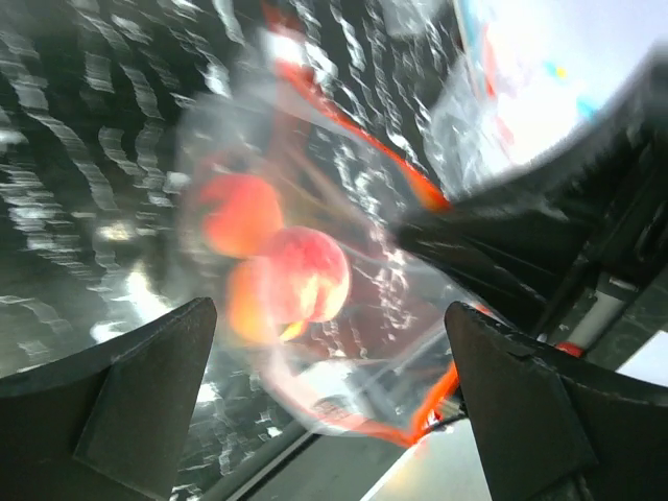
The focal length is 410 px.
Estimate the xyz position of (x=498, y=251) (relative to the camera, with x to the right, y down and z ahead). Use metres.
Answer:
(0.065, -0.001, 0.162)

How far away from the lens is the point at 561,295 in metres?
0.138

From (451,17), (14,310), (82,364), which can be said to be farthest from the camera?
(451,17)

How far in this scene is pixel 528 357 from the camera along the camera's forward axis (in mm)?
91

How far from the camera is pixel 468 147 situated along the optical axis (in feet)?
1.875

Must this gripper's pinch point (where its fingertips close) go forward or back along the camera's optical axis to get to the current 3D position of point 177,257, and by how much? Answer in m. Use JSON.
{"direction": "forward", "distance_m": 0.221}

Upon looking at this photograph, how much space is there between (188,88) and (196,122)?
3.0 centimetres

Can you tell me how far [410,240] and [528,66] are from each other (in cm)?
51.3

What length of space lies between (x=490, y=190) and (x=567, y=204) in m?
0.043

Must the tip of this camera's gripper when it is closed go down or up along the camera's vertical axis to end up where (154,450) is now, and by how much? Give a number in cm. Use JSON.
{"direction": "down", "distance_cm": 2.9}

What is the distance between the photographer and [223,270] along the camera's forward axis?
1.297ft

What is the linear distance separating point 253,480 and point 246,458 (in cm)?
2.8

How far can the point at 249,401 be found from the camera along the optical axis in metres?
0.422

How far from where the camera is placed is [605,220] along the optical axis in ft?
0.369

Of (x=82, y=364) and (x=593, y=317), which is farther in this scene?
(x=593, y=317)

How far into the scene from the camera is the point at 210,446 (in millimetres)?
400

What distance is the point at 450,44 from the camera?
22.14 inches

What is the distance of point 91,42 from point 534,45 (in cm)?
56.2

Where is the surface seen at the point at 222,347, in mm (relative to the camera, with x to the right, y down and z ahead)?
(-111, 91, 400)

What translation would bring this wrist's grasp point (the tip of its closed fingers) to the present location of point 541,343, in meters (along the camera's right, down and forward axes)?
(0.053, 0.003, -0.049)

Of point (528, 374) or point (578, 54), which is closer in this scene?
point (528, 374)

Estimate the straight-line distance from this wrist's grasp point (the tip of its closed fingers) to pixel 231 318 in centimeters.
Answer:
27.6

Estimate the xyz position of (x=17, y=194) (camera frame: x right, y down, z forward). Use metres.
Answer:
(-0.236, -0.044, 0.299)

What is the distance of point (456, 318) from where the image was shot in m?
0.138

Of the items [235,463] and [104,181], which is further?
[235,463]

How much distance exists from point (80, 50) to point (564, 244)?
0.365 m

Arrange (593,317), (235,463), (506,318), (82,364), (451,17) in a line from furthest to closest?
(451,17), (235,463), (506,318), (593,317), (82,364)
